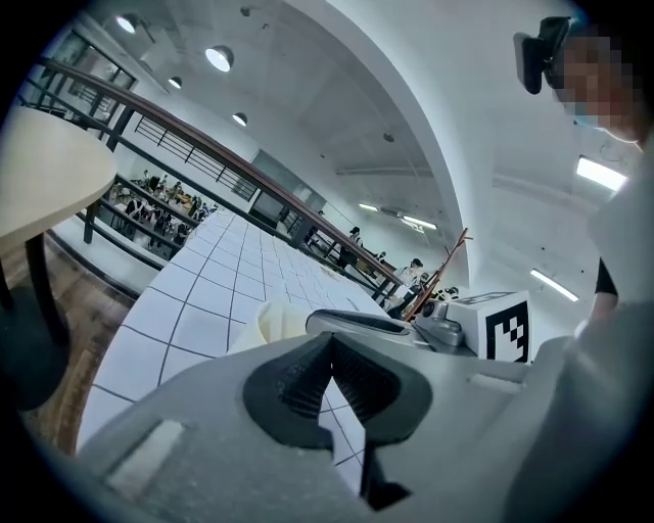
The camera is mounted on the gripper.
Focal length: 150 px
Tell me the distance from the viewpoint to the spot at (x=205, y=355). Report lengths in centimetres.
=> 12.6
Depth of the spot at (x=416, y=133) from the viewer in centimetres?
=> 101.6
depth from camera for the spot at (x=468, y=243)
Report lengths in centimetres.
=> 198.9
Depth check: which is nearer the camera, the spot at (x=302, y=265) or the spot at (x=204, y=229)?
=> spot at (x=204, y=229)
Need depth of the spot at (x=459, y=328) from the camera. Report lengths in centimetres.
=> 9.4
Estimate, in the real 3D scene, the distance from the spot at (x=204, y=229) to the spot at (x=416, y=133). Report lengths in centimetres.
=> 164.1
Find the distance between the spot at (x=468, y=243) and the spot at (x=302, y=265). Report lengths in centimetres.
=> 273.7
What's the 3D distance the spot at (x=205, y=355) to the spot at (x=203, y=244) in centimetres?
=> 25.8
